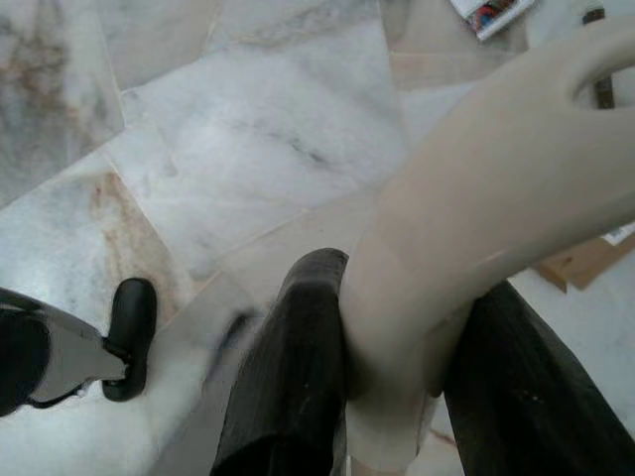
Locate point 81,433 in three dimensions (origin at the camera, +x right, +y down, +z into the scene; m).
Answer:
(-0.388, 0.334, 0.653)

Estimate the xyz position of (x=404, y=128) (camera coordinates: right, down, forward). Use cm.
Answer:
(14.9, -17.7, 68.2)

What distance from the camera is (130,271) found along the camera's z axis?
66.9cm

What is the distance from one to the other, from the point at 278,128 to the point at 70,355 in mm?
449

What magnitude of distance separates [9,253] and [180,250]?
290 millimetres

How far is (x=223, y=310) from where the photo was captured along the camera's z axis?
2.185ft

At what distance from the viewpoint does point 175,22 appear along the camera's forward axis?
2.262 feet

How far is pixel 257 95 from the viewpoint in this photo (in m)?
0.685

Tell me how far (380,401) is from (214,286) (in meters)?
0.626

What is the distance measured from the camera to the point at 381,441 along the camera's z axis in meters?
0.090

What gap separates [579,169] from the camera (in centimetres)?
6.9

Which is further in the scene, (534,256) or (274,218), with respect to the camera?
(274,218)

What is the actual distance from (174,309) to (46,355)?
27.2cm

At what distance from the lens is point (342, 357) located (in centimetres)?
6.2

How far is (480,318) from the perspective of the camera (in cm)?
6.3

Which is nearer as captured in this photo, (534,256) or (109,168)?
(534,256)
